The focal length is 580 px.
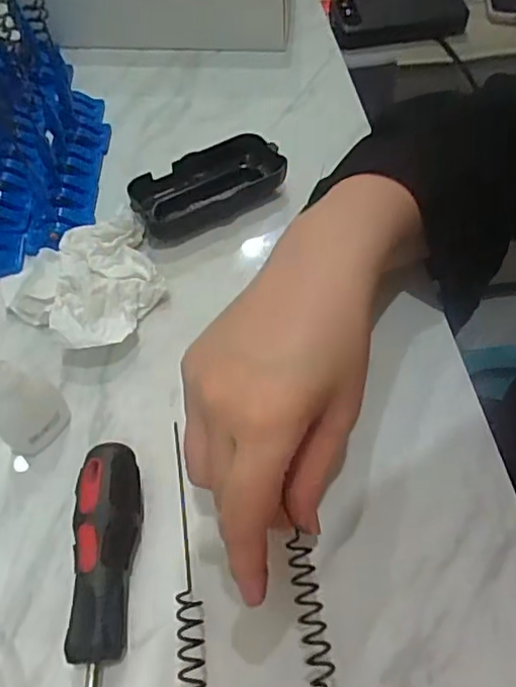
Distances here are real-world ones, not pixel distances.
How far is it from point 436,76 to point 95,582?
2.037 feet

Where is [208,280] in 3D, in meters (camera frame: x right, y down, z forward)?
(-0.032, -0.042, 0.386)

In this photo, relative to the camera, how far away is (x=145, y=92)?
498 millimetres

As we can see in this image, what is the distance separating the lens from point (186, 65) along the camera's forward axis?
516 millimetres

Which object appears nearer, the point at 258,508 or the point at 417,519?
the point at 258,508

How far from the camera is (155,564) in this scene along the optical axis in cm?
28.9

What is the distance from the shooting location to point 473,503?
298 millimetres

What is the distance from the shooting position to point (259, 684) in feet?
0.846

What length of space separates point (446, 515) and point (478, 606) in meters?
0.044

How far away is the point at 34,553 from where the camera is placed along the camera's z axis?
29.7 cm

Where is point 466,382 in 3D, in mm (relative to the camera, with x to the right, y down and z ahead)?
(123, 23, 337)

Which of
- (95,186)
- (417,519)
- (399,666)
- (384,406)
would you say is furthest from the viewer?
(95,186)

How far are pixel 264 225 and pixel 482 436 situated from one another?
20.1 centimetres

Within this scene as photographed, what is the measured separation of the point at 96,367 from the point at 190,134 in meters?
0.224

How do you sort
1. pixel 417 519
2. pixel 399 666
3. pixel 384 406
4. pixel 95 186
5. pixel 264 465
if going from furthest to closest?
pixel 95 186 > pixel 384 406 > pixel 417 519 > pixel 399 666 > pixel 264 465

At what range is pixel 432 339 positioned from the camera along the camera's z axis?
1.157 ft

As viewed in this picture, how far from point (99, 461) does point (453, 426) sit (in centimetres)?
19.1

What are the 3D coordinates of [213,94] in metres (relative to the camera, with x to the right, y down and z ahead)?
(-0.037, -0.214, 0.494)

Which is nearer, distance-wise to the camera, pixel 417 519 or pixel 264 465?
pixel 264 465

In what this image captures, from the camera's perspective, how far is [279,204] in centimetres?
42.2

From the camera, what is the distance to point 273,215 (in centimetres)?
41.4

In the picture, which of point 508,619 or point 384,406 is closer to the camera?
point 508,619

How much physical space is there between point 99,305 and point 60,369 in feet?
0.145
